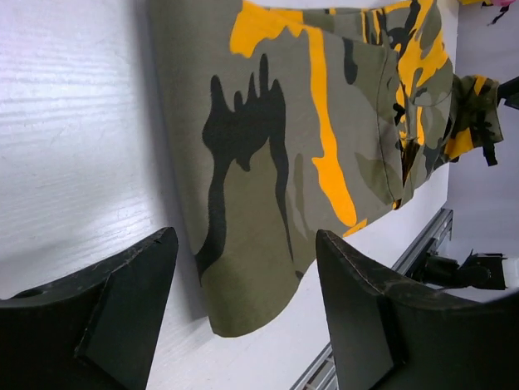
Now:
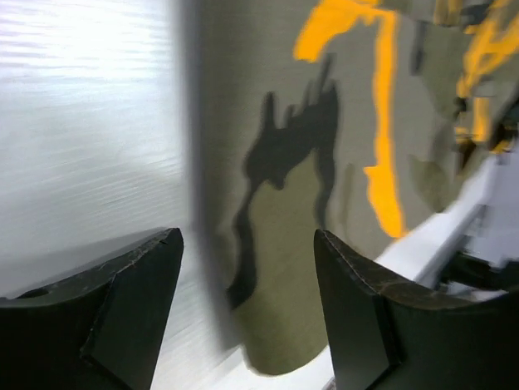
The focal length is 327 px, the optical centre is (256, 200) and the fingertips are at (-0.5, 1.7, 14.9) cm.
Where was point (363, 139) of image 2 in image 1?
[307, 133]
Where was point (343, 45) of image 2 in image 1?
[275, 49]
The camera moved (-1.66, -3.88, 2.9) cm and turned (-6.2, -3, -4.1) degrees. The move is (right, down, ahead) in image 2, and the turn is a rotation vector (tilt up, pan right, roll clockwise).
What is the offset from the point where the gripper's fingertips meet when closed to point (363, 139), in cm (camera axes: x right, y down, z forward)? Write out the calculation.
Match in image 1: (307, 133)
Lens distortion: small
With the camera's turn undone = (307, 133) rotated by (6.2, 3, 4.1) degrees = (333, 99)
Disparity in y = 99 - 139 = -40 px
Pixels from centre = 99 - 200 = -101 px
Depth = (focal length * move down - pixels from centre * move ahead) / disparity = (327 * (-3.88) - (-101) * 2.9) / (-40) = (-1268.76 - (-292.9)) / (-40) = -975.86 / (-40) = 24.4 cm
Right of the camera = (x - centre x) * depth / focal length = (363 - 256) * 24.4 / 327 = 8.0 cm
Down from the camera = (y - centre y) * depth / focal length = (139 - 200) * 24.4 / 327 = -4.6 cm
Offset = (right, down, depth) - fingertips = (8.0, -4.6, 24.4) - (-0.5, 1.7, 14.9) = (8.5, -6.3, 9.5) cm
If I closed now, would that point be between the fingertips? no
